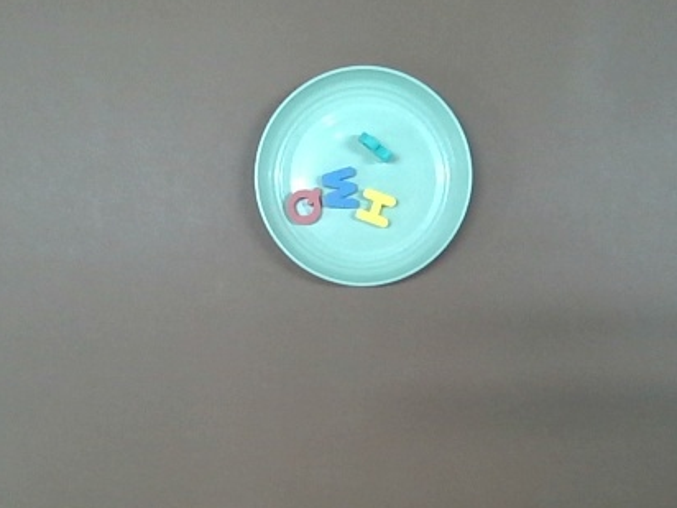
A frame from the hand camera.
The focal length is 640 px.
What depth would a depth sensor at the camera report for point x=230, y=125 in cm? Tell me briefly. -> Estimated at 61.9 cm.
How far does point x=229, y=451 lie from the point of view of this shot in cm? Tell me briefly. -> Roughly 62.5 cm from the viewpoint.
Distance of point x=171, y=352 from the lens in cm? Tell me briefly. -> That's 62.3 cm.
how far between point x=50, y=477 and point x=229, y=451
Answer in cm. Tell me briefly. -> Around 18.7 cm, point to point.
